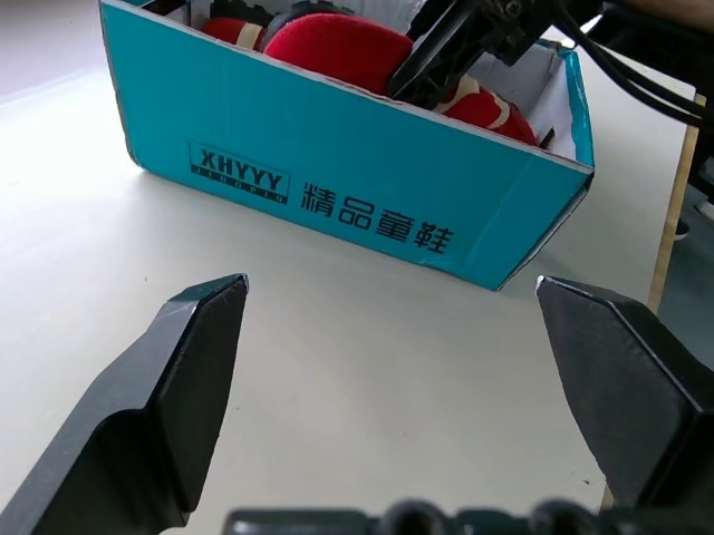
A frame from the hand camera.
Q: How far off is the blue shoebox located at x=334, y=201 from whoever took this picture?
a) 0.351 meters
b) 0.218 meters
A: b)
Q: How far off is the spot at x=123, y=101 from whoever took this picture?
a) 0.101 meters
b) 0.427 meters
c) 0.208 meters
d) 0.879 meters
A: c)
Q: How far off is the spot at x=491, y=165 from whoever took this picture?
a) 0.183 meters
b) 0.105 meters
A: a)
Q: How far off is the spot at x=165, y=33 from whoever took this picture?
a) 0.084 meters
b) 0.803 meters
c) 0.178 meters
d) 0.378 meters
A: c)
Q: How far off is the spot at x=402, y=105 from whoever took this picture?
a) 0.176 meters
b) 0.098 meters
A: a)
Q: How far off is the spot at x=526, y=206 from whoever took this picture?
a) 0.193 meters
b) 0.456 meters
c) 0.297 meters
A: a)
